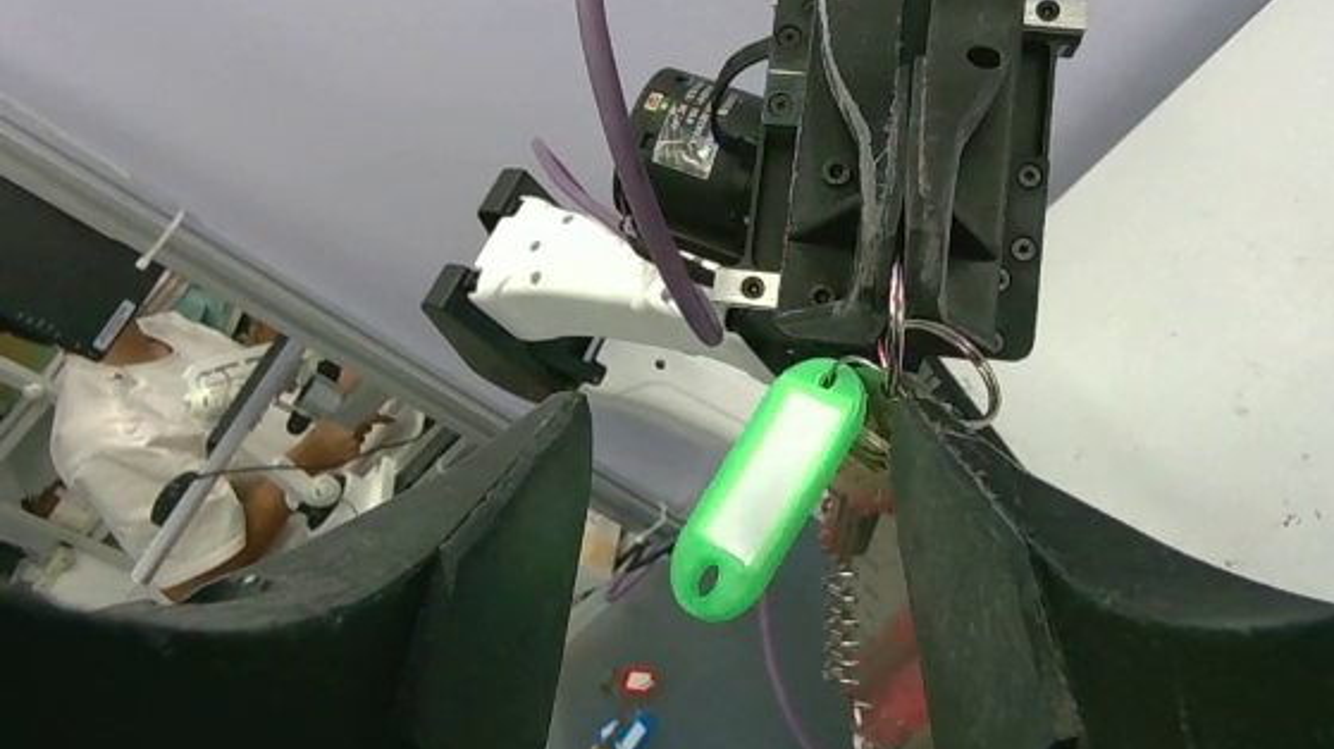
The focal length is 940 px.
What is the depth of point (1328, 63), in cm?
72.3
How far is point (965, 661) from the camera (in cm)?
9.9
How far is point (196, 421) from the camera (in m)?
1.358
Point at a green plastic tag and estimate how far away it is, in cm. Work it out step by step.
Position in the image: (793, 447)
Endpoints: (690, 612), (844, 363)
Apparent span = √((844 - 690)² + (612 - 363)²) = 293 px
Actual span ≈ 4.7 cm
Depth = focal length × actual span / apparent span = 940 × 4.7 / 293 = 15.1 cm
